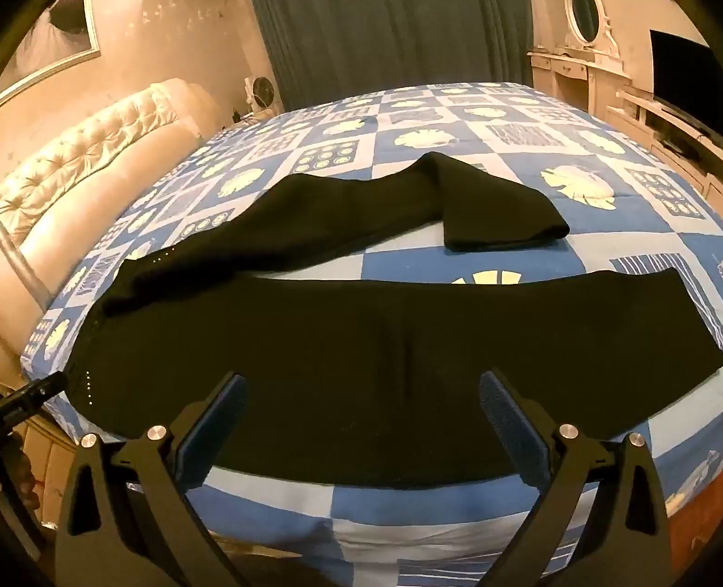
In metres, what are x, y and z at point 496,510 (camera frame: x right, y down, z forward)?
(0.074, 0.121, 0.111)

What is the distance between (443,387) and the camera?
17.1cm

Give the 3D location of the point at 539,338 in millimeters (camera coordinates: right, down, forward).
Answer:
(128, 33, 174)

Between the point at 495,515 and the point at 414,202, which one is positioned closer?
the point at 495,515

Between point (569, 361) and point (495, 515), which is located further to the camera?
point (569, 361)

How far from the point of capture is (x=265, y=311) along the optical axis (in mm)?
256

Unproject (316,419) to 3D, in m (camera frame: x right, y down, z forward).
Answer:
(-0.030, 0.084, 0.176)

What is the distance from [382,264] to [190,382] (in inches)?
8.41

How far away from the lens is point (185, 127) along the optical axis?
114.5cm

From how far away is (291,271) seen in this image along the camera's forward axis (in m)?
0.297

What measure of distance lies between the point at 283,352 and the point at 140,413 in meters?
0.174

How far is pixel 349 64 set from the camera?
78.09 inches

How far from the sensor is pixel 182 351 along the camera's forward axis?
0.804ft

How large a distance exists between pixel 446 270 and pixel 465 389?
116mm

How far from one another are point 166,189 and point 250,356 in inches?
39.68

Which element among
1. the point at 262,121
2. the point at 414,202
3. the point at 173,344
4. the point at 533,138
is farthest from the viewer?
the point at 262,121

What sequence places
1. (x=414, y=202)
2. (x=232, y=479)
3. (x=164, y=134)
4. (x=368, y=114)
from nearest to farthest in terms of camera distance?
1. (x=232, y=479)
2. (x=414, y=202)
3. (x=368, y=114)
4. (x=164, y=134)

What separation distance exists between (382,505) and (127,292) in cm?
43.5

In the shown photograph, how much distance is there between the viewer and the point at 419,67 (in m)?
1.941

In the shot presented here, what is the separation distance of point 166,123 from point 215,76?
38.19 inches

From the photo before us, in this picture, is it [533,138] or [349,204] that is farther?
[533,138]

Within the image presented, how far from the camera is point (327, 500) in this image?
0.137 metres

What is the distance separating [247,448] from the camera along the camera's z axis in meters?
0.168
